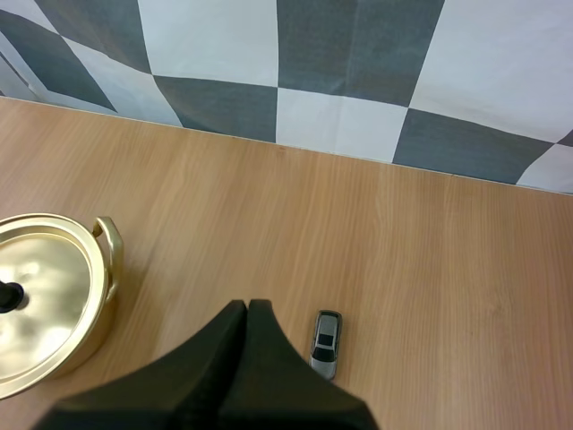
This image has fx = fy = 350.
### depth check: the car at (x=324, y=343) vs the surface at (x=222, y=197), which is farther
the surface at (x=222, y=197)

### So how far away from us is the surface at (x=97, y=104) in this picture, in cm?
57.2 cm

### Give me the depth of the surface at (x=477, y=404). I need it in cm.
32.5 cm

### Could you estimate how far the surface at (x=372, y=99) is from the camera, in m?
0.394 m

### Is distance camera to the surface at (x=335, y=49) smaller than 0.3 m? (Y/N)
N

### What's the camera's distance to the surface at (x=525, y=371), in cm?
33.7 cm

